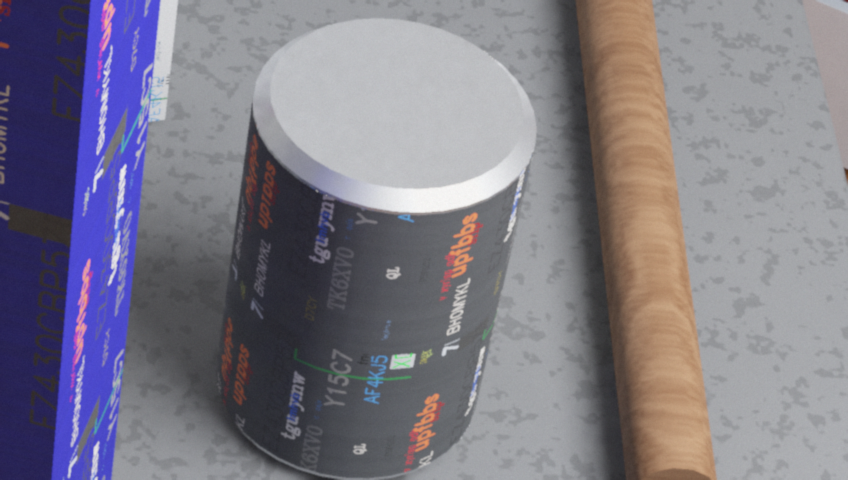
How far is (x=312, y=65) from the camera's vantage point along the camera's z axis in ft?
2.493

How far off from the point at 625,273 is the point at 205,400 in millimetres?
128

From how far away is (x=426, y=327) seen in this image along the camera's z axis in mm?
763

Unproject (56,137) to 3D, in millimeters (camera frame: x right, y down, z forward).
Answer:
(-72, -20, 571)

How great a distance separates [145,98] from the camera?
0.630m

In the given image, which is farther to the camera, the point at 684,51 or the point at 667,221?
the point at 684,51

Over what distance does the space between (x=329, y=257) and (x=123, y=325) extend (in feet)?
0.267

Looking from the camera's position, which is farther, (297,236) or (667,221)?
(667,221)

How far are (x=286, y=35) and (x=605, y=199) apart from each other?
0.420 feet

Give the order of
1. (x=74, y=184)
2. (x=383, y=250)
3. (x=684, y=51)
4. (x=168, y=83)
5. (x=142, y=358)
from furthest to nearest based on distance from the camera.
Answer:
(x=684, y=51)
(x=168, y=83)
(x=142, y=358)
(x=383, y=250)
(x=74, y=184)

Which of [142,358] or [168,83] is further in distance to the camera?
[168,83]

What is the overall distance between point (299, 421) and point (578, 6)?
0.218 meters

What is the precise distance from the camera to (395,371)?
772 millimetres

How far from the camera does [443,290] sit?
2.479ft

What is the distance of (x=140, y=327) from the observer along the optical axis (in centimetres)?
83.7

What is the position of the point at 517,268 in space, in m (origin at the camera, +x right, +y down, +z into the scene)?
(0.028, 0.009, 0.876)

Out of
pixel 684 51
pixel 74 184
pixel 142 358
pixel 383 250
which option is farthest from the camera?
pixel 684 51

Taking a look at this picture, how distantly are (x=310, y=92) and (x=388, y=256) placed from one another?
0.048 metres

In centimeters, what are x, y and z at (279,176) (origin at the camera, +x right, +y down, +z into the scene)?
(-3.7, -1.6, 74.1)

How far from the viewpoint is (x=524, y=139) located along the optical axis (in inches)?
29.64

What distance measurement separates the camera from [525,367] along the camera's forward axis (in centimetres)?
84.7

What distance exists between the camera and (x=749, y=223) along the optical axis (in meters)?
0.905

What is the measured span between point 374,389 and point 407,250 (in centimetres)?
5.2
